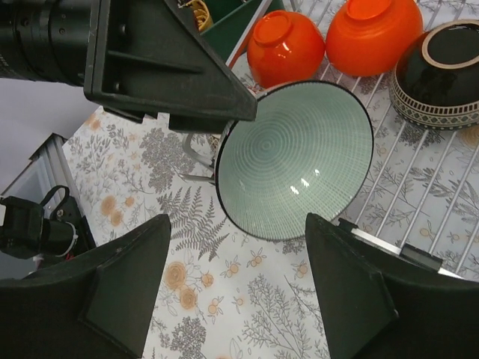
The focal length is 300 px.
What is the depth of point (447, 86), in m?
0.26
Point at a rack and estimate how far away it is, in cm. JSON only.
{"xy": [419, 187], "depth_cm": 33.0}
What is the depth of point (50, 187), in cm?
66.0
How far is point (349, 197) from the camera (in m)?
0.23
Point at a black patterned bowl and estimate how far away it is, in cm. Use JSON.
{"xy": [441, 75], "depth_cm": 26.3}
